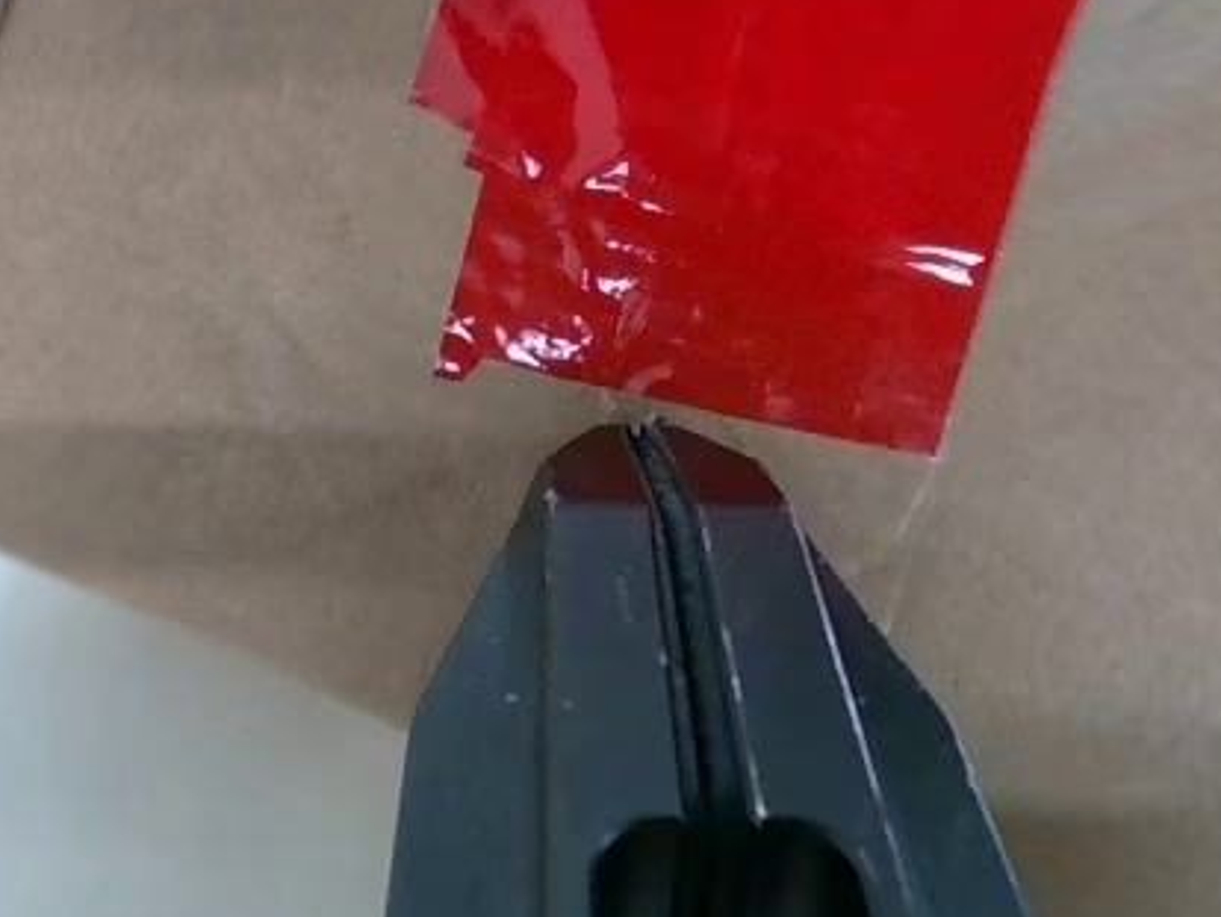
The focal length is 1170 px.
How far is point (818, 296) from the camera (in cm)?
9.9
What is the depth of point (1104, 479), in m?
0.101
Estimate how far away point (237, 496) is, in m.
0.106
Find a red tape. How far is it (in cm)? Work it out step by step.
Pixel: (747, 199)
Opposite edges: (432, 18), (1009, 208)
Size in the image = √((1009 - 432)² + (208 - 18)²) = 607 px
True size ≈ 5.2 cm
Depth = focal length × true size / size in the image = 1170 × 5.2 / 607 = 10.0 cm
